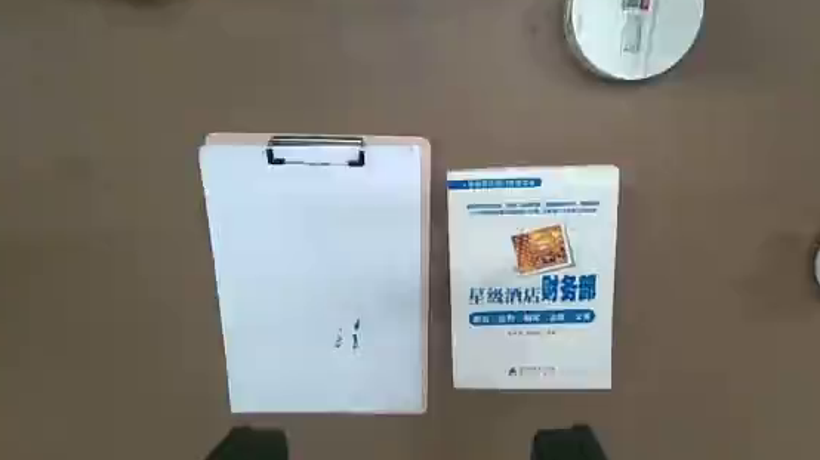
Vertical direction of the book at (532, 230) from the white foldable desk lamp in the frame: down
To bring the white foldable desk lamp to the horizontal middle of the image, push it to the left.
